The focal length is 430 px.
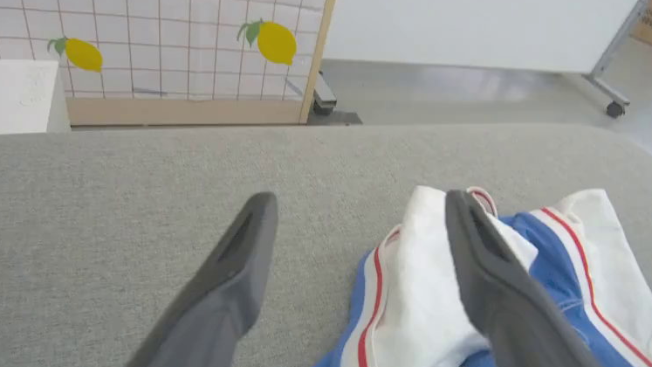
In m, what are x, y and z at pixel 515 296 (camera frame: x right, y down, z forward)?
(0.033, 0.019, 0.072)

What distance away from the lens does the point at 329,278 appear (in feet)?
0.86

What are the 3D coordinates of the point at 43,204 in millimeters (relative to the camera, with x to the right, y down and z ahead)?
(-170, 13, 259)

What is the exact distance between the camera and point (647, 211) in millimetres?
425

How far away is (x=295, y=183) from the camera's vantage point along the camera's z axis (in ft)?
1.06

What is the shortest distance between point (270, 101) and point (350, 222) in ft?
2.20

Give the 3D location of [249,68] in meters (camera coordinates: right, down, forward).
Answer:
(-0.152, -0.232, 0.855)

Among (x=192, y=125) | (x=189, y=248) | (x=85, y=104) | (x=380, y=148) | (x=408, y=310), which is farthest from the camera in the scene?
(x=192, y=125)

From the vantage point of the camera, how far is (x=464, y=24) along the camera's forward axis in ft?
3.85

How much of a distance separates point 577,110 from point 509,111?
330 millimetres

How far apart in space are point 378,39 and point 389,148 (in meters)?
0.81

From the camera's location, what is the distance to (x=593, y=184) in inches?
17.20

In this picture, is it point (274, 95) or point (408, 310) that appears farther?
point (274, 95)

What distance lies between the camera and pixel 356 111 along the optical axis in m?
1.09

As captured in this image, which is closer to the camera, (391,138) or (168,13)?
(391,138)

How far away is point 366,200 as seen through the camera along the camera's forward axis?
326 millimetres

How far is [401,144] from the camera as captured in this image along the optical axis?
408mm

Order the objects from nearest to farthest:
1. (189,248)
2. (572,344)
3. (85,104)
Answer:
(572,344), (189,248), (85,104)

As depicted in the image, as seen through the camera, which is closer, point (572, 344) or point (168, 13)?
point (572, 344)

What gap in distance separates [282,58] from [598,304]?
0.72 m

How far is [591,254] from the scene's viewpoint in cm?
30.6

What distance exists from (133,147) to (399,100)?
94.2 centimetres

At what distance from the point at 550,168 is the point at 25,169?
0.46m
